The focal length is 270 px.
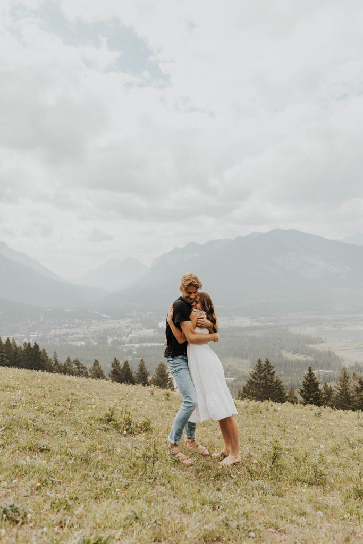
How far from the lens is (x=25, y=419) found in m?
6.98

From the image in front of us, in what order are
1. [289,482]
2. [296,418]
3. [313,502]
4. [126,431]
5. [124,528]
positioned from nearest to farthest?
1. [124,528]
2. [313,502]
3. [289,482]
4. [126,431]
5. [296,418]

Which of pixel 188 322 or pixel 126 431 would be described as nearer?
pixel 188 322

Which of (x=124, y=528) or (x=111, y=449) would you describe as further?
(x=111, y=449)

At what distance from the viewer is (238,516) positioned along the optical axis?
422 centimetres

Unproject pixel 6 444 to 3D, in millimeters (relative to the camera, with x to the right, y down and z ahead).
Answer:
(-3524, 3476, 5496)

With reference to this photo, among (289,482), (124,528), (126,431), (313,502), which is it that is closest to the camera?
(124,528)

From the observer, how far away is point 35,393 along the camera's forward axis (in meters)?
9.95

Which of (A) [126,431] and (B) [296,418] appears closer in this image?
(A) [126,431]

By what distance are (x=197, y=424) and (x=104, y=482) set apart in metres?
5.77

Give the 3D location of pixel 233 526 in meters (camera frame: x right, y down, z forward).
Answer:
(0.75, 3.68, 3.95)

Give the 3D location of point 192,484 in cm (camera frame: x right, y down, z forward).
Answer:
(21, 403, 518)

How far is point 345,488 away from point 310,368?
37.1 m

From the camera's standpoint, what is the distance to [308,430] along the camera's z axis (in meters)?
10.9

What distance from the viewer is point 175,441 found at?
645 centimetres

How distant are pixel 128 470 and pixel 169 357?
2336 mm

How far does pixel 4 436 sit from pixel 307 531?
5.90 metres

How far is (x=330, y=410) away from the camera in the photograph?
1597 cm

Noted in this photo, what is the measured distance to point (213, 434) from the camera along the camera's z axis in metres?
8.82

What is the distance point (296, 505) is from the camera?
184 inches

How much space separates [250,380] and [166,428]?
38.8m

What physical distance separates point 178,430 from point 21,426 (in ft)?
12.5

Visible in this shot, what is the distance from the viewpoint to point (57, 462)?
5246mm
